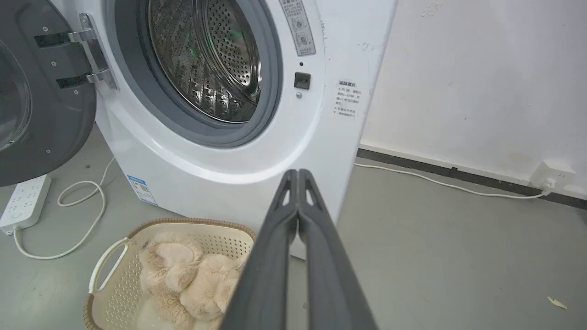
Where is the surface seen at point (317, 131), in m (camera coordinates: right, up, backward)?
(0.040, 0.046, -0.334)

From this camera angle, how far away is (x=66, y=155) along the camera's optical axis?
470mm

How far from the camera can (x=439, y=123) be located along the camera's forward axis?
30.28 inches

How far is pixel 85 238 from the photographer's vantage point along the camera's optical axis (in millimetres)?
629

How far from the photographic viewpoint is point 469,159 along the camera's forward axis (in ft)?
2.627

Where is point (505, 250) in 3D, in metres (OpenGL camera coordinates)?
(0.642, -0.267, -0.635)

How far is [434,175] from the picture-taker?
0.870 m

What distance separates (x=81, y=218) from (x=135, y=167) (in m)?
0.302

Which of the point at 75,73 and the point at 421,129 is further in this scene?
the point at 421,129

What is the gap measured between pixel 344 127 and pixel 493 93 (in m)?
0.669

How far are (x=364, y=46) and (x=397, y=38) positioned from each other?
0.540 metres

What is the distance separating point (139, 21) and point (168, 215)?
527 millimetres

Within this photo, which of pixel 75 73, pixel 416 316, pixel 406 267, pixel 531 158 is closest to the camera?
pixel 75 73

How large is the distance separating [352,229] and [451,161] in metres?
0.487

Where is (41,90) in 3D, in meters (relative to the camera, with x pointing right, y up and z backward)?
(-0.453, 0.130, -0.387)

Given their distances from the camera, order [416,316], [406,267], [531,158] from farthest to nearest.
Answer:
[531,158], [406,267], [416,316]

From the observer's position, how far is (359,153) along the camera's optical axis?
950mm

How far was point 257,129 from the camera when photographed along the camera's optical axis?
39.6 cm

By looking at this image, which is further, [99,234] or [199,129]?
[99,234]

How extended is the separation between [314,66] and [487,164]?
2.796ft

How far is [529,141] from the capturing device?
70.2cm

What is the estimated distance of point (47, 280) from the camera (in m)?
0.536

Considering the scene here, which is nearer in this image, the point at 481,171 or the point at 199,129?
the point at 199,129
